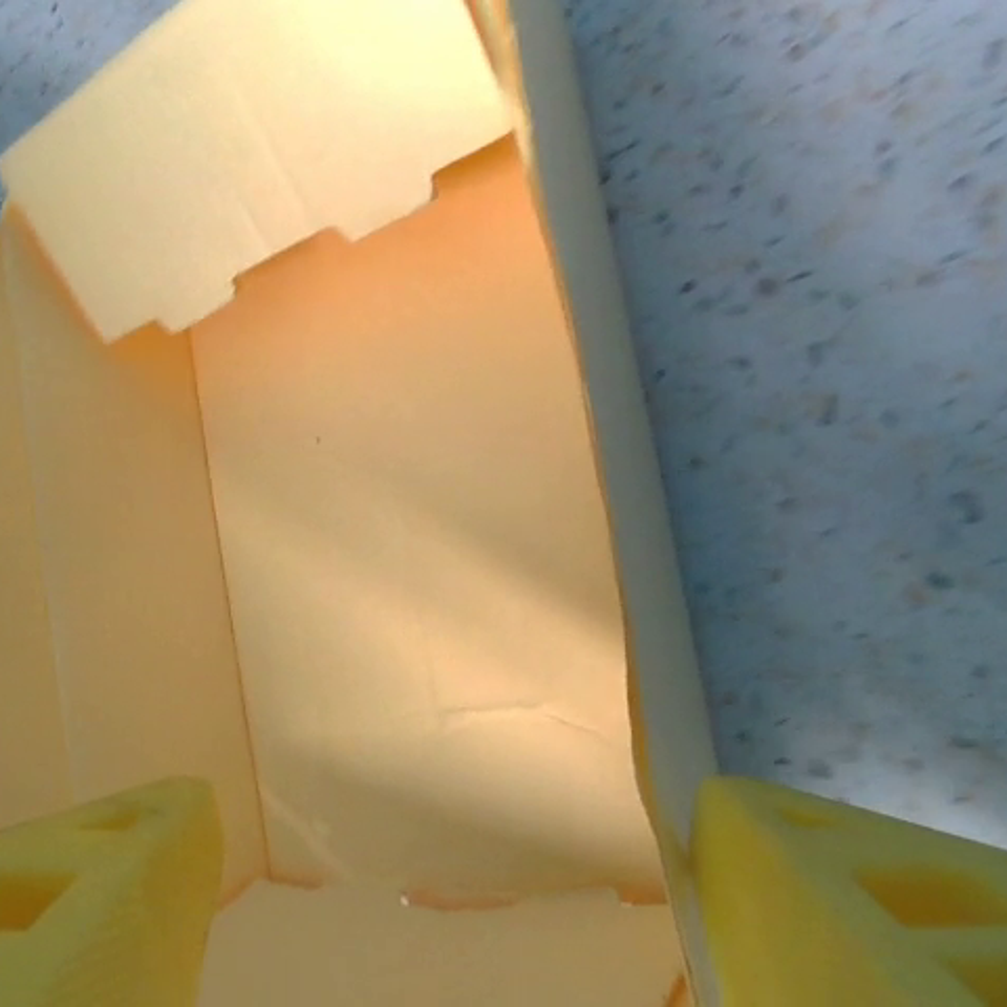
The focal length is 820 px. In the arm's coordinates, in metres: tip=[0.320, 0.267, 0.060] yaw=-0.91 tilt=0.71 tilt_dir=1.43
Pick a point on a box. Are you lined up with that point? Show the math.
Box: pixel (399, 569)
Spot straight below the gripper: (607, 727)
Error right in the image ≈ -0.040 m
Error up in the image ≈ 0.026 m
Image right, in the arm's axes = (cos(yaw), sin(yaw)) = (cos(-0.91), sin(-0.91)) = (0.614, -0.790)
Image up, in the arm's axes = (-sin(yaw), cos(yaw)) = (0.790, 0.614)
Move = error right · image right + error up · image up = -0.040 · (0.614, -0.790) + 0.026 · (0.790, 0.614) = (-0.004, 0.048) m
New position = tip + move = (0.320, 0.267) + (-0.004, 0.048) = (0.316, 0.315) m
Length of the move = √((-0.004)² + 0.048²) = 0.048 m
Lined up (within 0.02 m)? 0.048 ≥ 0.02, so no
